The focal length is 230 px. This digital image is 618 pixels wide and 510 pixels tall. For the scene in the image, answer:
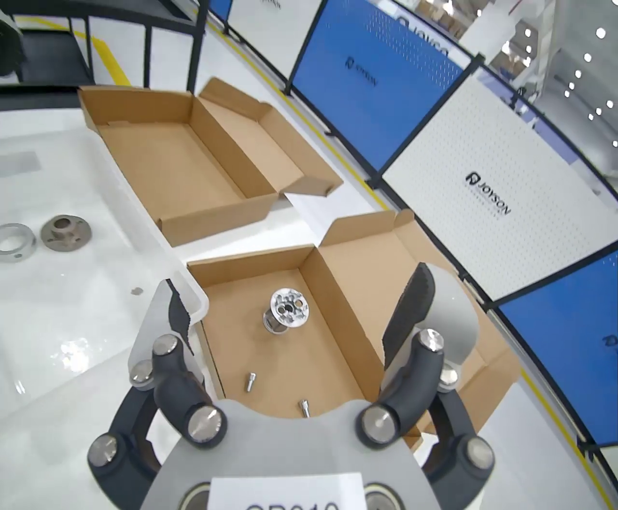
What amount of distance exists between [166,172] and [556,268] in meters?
1.994

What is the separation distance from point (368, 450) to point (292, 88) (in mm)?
2739

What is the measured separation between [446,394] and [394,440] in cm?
3.6

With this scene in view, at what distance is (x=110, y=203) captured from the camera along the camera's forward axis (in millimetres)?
328

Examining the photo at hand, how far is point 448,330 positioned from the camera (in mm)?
79

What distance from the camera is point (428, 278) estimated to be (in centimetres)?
8.8

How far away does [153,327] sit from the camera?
0.286 ft

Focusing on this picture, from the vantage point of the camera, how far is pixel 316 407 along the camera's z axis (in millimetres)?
303

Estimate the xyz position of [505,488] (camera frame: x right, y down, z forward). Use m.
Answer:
(0.934, 1.087, 0.935)

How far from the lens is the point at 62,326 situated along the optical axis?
0.780 feet

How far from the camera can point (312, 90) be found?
2095mm

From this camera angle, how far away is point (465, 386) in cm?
33.3

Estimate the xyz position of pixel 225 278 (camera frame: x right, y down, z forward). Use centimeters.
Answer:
(-11.4, 4.0, 33.9)

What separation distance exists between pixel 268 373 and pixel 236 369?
4.2 cm

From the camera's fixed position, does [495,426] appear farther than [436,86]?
No

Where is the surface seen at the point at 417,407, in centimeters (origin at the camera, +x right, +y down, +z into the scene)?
(3.1, 4.2, 6.1)

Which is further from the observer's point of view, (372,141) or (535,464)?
(372,141)

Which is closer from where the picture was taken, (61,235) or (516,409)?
(61,235)

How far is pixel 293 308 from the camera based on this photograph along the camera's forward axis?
1.021 ft

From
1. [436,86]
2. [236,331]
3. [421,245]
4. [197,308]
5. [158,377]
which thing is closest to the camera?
[158,377]

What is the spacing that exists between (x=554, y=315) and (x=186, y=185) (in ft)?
6.939

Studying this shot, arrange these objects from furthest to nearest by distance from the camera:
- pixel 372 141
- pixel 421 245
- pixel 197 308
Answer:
1. pixel 372 141
2. pixel 421 245
3. pixel 197 308

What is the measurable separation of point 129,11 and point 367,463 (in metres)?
0.735
